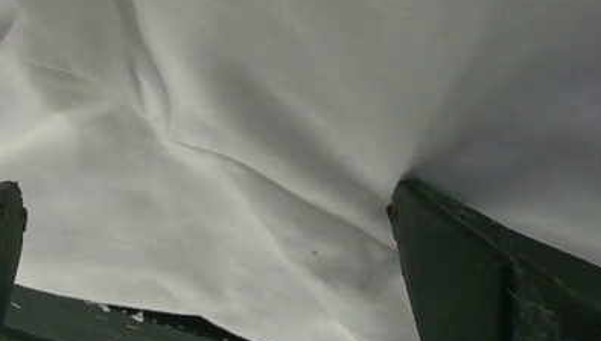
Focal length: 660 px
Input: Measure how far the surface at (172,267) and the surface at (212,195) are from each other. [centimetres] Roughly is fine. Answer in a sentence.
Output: The direct distance between the surface at (172,267) and the surface at (212,195) works out to 4 centimetres.
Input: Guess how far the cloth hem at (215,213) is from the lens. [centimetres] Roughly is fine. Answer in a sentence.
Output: From the viewpoint of this photo, the cloth hem at (215,213) is 18 centimetres away.
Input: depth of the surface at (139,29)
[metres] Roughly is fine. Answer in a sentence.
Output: The range from the camera to the surface at (139,29) is 0.15 metres.
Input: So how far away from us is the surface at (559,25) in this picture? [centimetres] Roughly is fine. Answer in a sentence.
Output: Looking through the camera, the surface at (559,25) is about 12 centimetres away.
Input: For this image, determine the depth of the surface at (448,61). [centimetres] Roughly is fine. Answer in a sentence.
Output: Measured from the camera, the surface at (448,61) is 13 centimetres away.
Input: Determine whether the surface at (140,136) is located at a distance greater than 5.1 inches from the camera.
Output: Yes.
